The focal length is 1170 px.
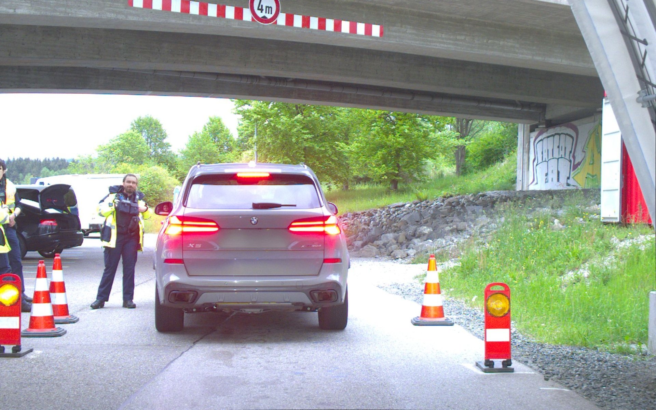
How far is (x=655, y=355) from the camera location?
11.2m

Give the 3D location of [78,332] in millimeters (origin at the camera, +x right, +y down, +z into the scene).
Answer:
(-2551, 1349, 12055)

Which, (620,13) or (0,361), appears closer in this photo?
(0,361)

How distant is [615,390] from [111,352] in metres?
4.66

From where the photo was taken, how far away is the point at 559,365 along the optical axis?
1006 cm

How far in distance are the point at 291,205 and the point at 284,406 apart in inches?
153

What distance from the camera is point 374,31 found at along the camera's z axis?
2535 cm

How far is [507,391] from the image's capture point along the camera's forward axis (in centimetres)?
905

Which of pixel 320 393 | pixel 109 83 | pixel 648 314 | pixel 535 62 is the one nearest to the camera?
pixel 320 393

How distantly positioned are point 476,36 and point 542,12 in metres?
1.59

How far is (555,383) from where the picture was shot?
30.2ft

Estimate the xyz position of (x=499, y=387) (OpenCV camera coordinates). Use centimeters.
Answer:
(136, 146, 920)

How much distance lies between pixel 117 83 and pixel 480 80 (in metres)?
10.3

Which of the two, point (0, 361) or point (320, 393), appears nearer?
point (320, 393)

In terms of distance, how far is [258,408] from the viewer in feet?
26.4

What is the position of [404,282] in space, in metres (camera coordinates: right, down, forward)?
(1.33, 1.38, 19.88)

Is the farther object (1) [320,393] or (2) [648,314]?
(2) [648,314]

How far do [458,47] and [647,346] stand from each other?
1526 centimetres

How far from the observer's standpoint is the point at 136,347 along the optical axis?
11.2 metres

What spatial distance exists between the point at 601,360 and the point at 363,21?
15.5 m

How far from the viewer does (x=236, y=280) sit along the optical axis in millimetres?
11241

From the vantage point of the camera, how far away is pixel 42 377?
9373 mm

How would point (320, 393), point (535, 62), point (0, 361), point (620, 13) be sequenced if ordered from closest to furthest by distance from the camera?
point (320, 393), point (0, 361), point (620, 13), point (535, 62)
